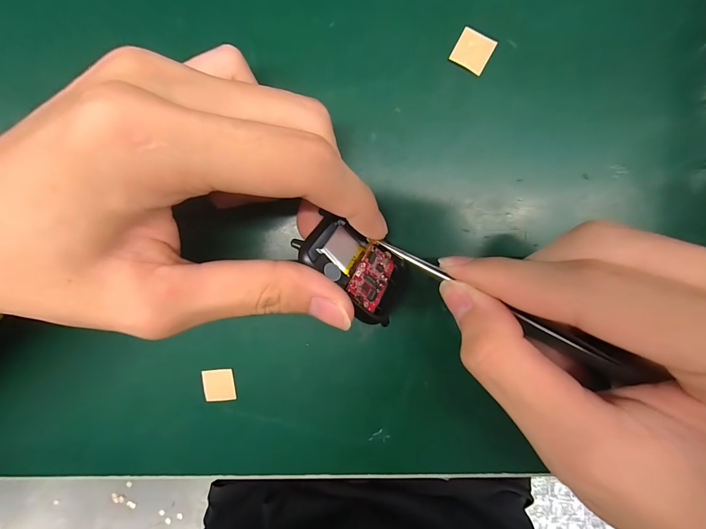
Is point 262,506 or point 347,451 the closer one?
point 347,451

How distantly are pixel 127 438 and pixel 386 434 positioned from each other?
13.1cm

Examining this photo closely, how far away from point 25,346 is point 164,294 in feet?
0.39

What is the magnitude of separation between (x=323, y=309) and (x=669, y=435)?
103mm

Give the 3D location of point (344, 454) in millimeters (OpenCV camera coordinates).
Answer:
(-4, 93, 156)

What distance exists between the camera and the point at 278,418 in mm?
156

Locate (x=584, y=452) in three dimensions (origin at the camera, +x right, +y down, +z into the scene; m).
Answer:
(0.064, 0.052, 0.088)

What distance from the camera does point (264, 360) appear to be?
0.505ft

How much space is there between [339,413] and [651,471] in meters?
0.11

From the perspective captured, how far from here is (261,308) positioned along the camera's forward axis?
4.31 inches

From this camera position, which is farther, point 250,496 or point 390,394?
point 250,496

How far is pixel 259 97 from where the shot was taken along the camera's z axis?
0.335ft

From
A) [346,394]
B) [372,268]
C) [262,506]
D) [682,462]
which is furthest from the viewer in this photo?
[262,506]

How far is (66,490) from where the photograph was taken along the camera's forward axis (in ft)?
3.33

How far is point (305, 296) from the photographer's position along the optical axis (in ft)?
0.36

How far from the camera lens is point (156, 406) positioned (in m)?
0.16

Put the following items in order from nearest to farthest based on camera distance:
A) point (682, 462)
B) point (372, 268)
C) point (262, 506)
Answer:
point (682, 462)
point (372, 268)
point (262, 506)

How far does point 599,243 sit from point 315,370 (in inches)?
4.81

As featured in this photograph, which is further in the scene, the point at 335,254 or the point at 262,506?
the point at 262,506

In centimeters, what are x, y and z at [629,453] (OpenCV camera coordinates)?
(7.6, 5.2, 8.7)

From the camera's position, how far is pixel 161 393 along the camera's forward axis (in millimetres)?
158

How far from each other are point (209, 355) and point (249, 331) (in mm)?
23

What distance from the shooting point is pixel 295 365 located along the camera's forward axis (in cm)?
15.3
